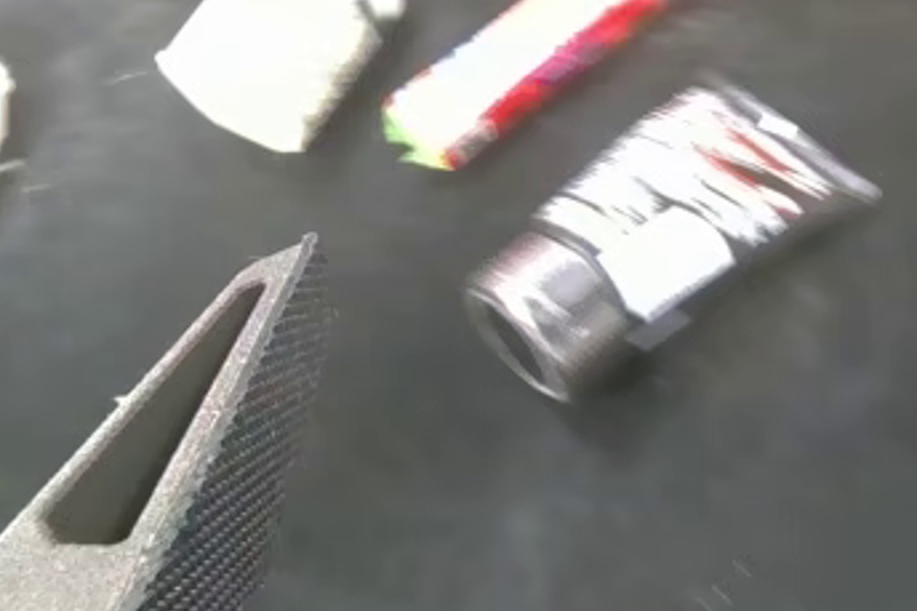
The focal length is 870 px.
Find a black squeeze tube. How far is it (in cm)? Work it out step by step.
Location: (710, 188)
Opposite edges: (607, 150), (703, 298)
Apparent size = sqrt((703 - 607)**2 + (298 - 150)**2) = 176 px
Actual size ~ 5.9 cm
Distance from the camera = focal length * actual size / apparent size = 870 * 5.9 / 176 = 29.2 cm
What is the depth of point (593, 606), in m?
0.265
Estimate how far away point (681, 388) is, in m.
0.284
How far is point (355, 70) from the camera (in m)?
0.345
